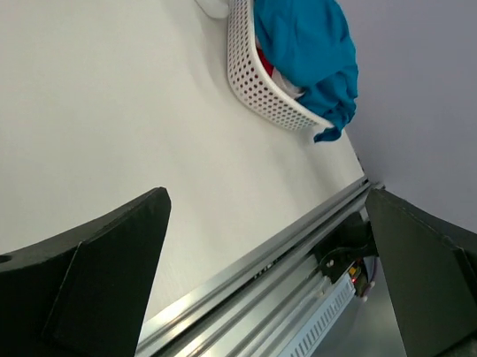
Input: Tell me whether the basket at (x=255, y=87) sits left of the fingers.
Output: Yes
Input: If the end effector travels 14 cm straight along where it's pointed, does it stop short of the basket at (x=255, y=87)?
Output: Yes
